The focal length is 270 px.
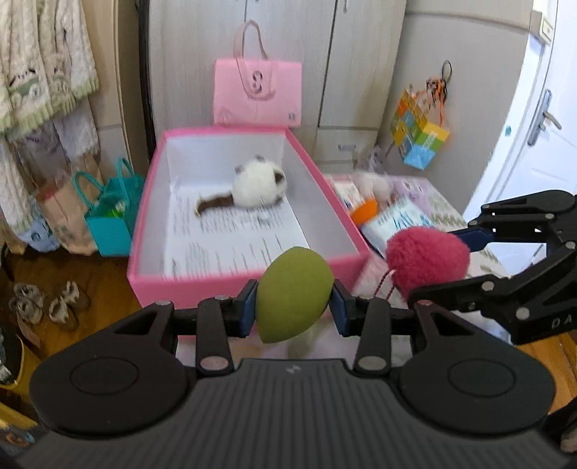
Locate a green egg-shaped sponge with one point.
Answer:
(292, 294)

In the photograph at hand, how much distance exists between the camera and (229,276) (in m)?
0.189

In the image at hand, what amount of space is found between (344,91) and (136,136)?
0.975 metres

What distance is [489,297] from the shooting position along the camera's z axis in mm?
103

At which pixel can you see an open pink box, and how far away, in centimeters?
[231,280], 19.2 centimeters

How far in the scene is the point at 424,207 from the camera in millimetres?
448

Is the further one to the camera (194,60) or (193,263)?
(194,60)

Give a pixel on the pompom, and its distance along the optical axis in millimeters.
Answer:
(427, 262), 146 millimeters

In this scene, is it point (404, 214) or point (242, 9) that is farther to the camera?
point (242, 9)

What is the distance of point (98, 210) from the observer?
0.824 meters

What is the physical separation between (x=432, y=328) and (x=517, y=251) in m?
1.481

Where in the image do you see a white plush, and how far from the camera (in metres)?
(371, 183), 0.451 metres

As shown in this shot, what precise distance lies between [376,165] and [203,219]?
1054 mm

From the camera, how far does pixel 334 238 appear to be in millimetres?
294

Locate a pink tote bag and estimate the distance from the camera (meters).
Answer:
(258, 91), 0.856 meters

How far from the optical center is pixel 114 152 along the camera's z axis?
1012 millimetres

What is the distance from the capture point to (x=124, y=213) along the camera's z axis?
0.796 metres

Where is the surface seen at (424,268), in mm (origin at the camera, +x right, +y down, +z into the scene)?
(80, 27, 146)

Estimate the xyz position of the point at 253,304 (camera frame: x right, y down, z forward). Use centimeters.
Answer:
(-1.8, 3.9, 12.5)

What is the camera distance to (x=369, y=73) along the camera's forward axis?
102.4cm

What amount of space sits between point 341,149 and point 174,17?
3.136ft

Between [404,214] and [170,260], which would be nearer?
[170,260]
